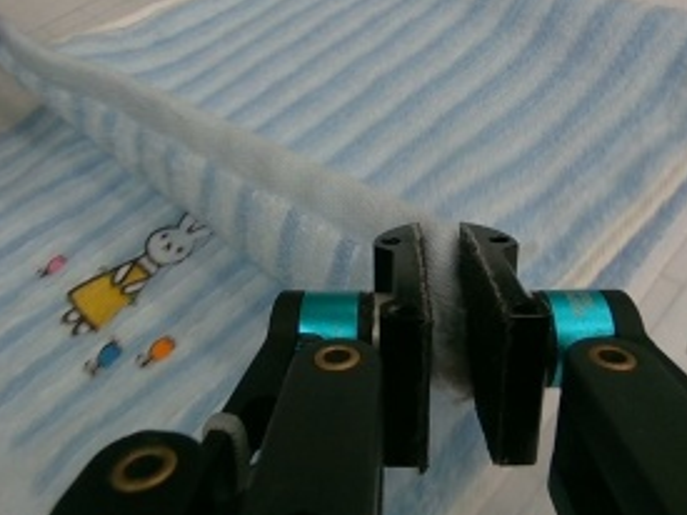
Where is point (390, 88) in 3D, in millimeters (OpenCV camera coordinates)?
(21, -72, 229)

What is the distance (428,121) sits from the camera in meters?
0.212

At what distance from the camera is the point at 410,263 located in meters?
0.089

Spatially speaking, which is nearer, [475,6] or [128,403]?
[128,403]

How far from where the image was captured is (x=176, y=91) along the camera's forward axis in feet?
0.828

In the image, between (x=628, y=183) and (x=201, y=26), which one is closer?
(x=628, y=183)

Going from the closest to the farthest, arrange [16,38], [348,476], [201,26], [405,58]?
[348,476] < [16,38] < [405,58] < [201,26]

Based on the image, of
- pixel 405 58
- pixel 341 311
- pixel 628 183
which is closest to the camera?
pixel 341 311

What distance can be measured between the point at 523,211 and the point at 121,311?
0.441 ft

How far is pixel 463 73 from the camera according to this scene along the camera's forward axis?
0.745 ft

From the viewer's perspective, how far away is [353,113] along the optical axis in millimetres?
222

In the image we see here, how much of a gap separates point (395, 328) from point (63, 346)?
13.8 cm

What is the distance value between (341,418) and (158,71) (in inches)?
9.91

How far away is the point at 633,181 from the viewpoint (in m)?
0.175

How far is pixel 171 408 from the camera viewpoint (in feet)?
0.509

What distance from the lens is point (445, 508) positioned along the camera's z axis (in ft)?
0.409

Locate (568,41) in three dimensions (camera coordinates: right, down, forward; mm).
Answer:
(94, -90, 219)

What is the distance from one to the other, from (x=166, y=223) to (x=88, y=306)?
0.038 m

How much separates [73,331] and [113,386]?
0.028 m

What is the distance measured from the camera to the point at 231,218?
17.5cm

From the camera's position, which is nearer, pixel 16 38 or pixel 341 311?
pixel 341 311

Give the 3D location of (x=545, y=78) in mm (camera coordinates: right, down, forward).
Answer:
(83, -73, 216)

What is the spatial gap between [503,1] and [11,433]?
0.818 ft
